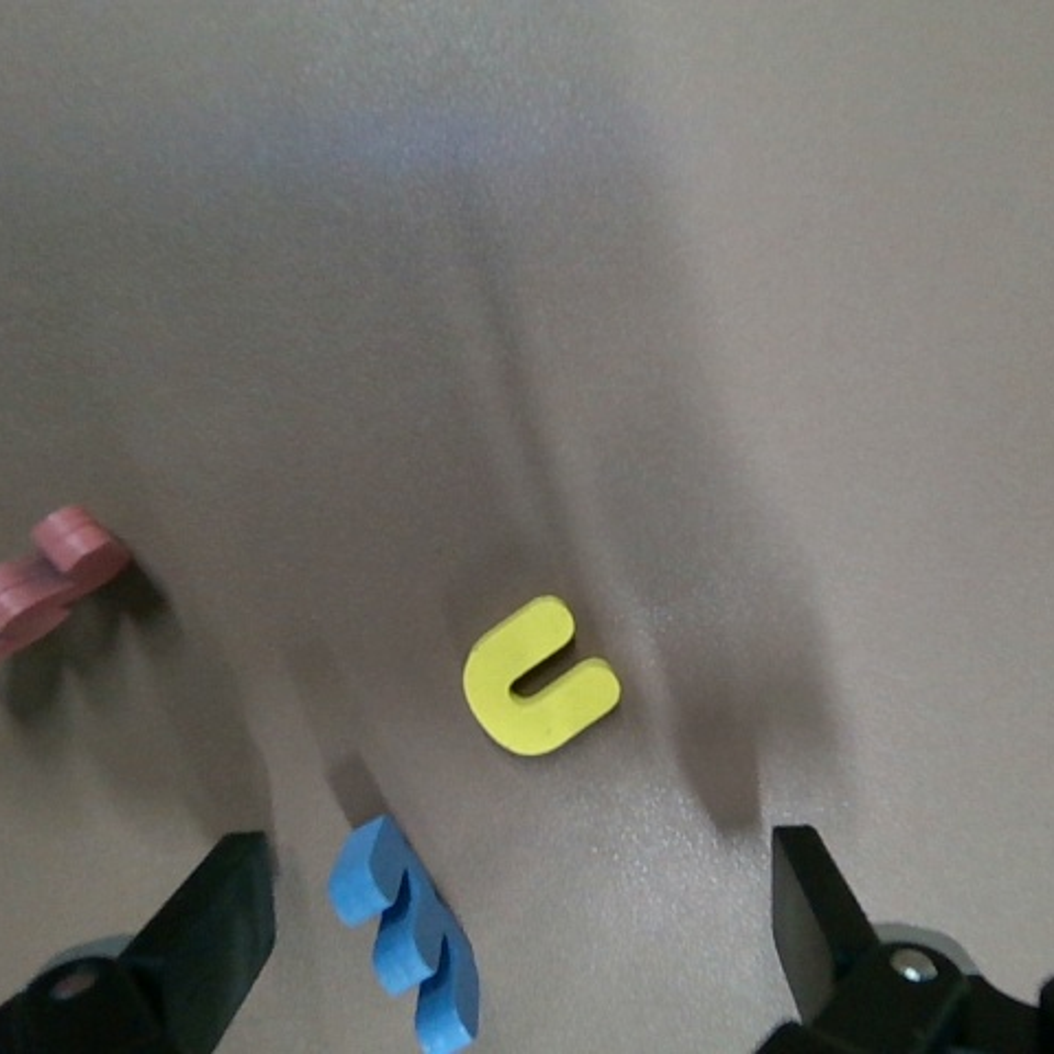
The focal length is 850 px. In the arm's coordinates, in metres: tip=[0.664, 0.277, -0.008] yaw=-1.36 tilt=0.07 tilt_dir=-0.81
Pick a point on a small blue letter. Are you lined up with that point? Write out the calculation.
Small blue letter: at (402, 949)
Spot straight below the gripper: (524, 839)
Offset right in the image ≈ -0.020 m
Offset up in the image ≈ -0.006 m
Image right, in the arm's axes = (cos(yaw), sin(yaw)) = (cos(-1.36), sin(-1.36)) = (0.209, -0.978)
Image up, in the arm's axes = (-sin(yaw), cos(yaw)) = (0.978, 0.209)
Move = offset right × image right + offset up × image up = -0.020 × (0.209, -0.978) + (-0.006) × (0.978, 0.209) = (-0.010, 0.018) m
Target = tip + move = (0.664, 0.277) + (-0.010, 0.018) = (0.654, 0.295) m
Distance to move = √((-0.010)² + 0.018²) = 0.021 m
Lined up (within 0.02 m)? 0.021 ≥ 0.02, so no
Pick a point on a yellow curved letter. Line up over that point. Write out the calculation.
Yellow curved letter: at (499, 699)
Spot straight below the gripper: (524, 839)
Offset right in the image ≈ -0.004 m
Offset up in the image ≈ 0.032 m
Image right, in the arm's axes = (cos(yaw), sin(yaw)) = (cos(-1.36), sin(-1.36)) = (0.209, -0.978)
Image up, in the arm's axes = (-sin(yaw), cos(yaw)) = (0.978, 0.209)
Move = offset right × image right + offset up × image up = -0.004 × (0.209, -0.978) + 0.032 × (0.978, 0.209) = (0.030, 0.011) m
Target = tip + move = (0.664, 0.277) + (0.030, 0.011) = (0.694, 0.288) m
Distance to move = √(0.030² + 0.011²) = 0.032 m
Already lined up (within 0.02 m)? 0.032 ≥ 0.02, so no
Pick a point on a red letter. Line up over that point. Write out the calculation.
Red letter: at (12, 598)
Spot straight below the gripper: (524, 839)
Offset right in the image ≈ -0.078 m
Offset up in the image ≈ 0.052 m
Image right, in the arm's axes = (cos(yaw), sin(yaw)) = (cos(-1.36), sin(-1.36)) = (0.209, -0.978)
Image up, in the arm's axes = (-sin(yaw), cos(yaw)) = (0.978, 0.209)
Move = offset right × image right + offset up × image up = -0.078 × (0.209, -0.978) + 0.052 × (0.978, 0.209) = (0.035, 0.087) m
Target = tip + move = (0.664, 0.277) + (0.035, 0.087) = (0.699, 0.364) m
Distance to move = √(0.035² + 0.087²) = 0.094 m
Already lined up (within 0.02 m)? 0.094 ≥ 0.02, so no
